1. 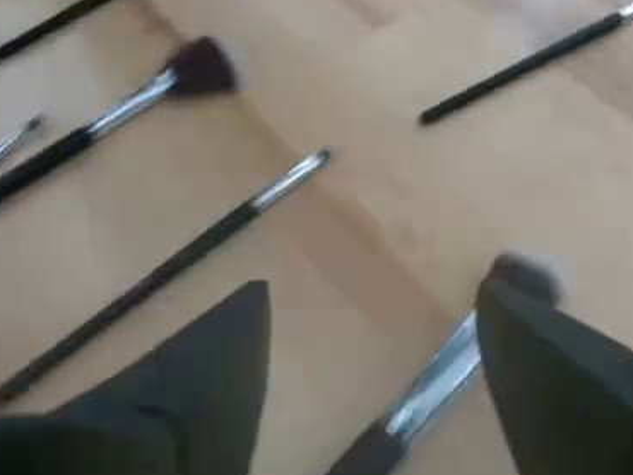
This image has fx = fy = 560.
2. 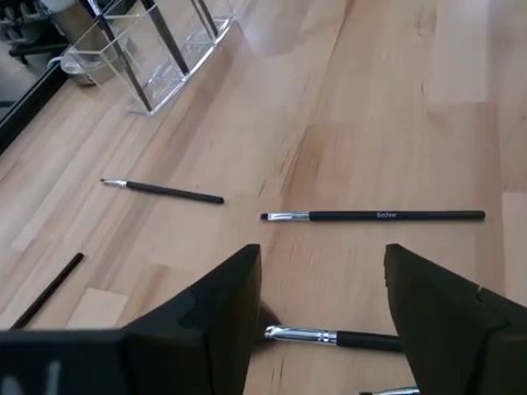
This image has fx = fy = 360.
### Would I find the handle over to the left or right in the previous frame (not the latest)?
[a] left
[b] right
a

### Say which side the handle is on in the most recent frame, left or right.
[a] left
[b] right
b

